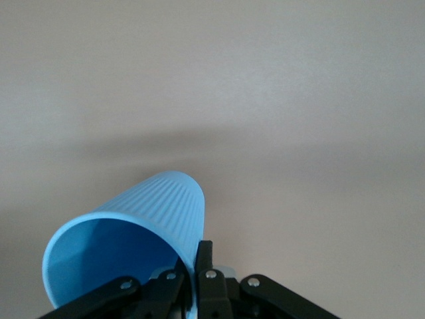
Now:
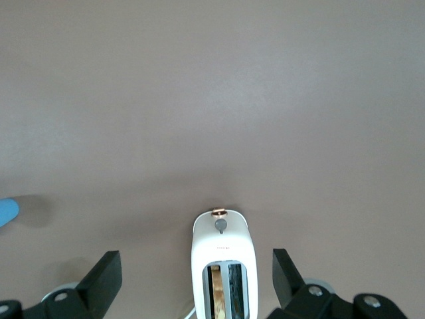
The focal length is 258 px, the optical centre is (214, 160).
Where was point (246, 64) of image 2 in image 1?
[277, 73]
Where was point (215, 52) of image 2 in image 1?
[230, 49]
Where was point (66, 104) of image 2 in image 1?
out of view
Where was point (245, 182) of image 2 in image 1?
[258, 251]
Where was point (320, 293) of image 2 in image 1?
on the gripper
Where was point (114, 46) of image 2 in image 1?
[62, 26]
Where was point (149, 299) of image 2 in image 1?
out of view
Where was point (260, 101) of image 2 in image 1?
[294, 134]
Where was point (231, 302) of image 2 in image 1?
out of view
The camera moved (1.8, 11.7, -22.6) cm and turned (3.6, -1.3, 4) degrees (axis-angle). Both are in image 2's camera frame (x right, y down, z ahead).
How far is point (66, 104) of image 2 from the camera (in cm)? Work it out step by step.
In image 1: out of view, so can't triangulate
Depth ≈ 61.9 cm
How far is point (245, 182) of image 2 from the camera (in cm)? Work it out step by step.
In image 1: (258, 251)
Lens distortion: small
Corrected for the turn = (258, 251) rotated by (-3.6, 1.3, -4) degrees = (272, 266)
Parallax in y = 266 − 182 = 84 px
Pixels from centre = 266 − 160 = 106 px
Depth = (focal length × move down − pixels from centre × move ahead) / parallax = (258 × 11.7 − 106 × (-22.6)) / 84 = (3018.6 − (-2395.6)) / 84 = 5414.2 / 84 = 64.5 cm
